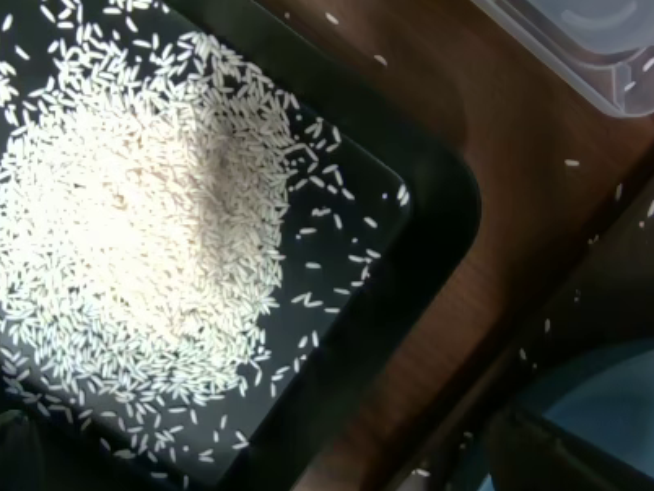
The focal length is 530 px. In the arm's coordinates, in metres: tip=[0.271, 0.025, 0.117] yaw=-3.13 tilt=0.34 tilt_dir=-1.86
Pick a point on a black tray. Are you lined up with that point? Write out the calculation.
Black tray: pixel (449, 202)
Where the gripper would land: (226, 294)
Gap right in the picture ≈ 0.083 m
Gap up in the picture ≈ 0.039 m
Picture right, in the arm's axes = (cos(yaw), sin(yaw)) = (cos(-3.13), sin(-3.13)) = (-1.000, -0.012)
Picture up, in the arm's axes = (-sin(yaw), cos(yaw)) = (0.012, -1.000)
Move = gap right × picture right + gap up × picture up = 0.083 × (-1.000, -0.012) + 0.039 × (0.012, -1.000) = (-0.083, -0.040) m
Goal = tip + move = (0.271, 0.025) + (-0.083, -0.040) = (0.188, -0.015) m
Distance to move = √((-0.083)² + (-0.040)²) = 0.092 m
Lined up (within 0.02 m)? 0.092 ≥ 0.02, so no
